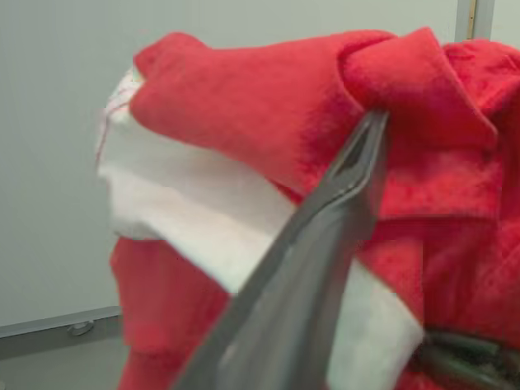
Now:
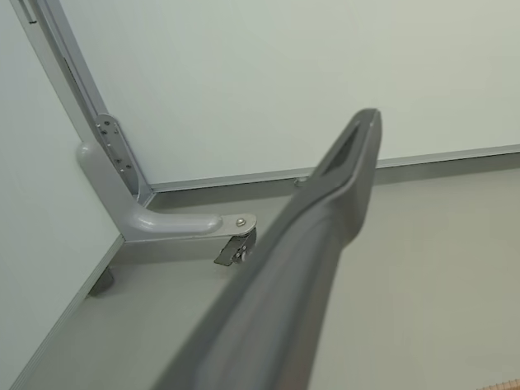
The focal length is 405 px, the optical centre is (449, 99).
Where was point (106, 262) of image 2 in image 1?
out of view
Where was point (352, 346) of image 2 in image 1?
out of view
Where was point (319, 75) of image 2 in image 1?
[107, 199]
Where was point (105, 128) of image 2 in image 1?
out of view
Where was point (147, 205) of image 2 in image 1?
out of view
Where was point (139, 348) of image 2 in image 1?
out of view
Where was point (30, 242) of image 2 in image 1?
out of view
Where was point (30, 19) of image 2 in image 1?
out of view
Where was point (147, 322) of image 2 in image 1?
out of view
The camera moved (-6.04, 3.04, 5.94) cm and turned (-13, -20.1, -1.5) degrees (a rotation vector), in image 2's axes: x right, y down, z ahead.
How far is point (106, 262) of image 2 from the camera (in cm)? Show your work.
Same point in image 1: out of view, so can't triangulate
Depth ≈ 60.7 cm
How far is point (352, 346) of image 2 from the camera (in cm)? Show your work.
Same point in image 1: out of view, so can't triangulate
Depth ≈ 57.3 cm
